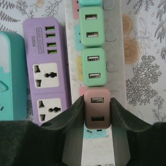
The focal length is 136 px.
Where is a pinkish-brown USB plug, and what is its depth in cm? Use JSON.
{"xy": [97, 107], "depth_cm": 12.9}
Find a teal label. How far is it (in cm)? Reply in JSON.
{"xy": [98, 133], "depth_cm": 19.5}
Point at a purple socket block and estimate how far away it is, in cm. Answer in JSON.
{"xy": [47, 69], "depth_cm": 18.7}
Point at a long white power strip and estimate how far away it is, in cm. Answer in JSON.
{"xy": [114, 51], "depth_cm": 18.5}
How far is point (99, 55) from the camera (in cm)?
13.7
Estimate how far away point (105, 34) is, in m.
0.183
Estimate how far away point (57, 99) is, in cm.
19.0
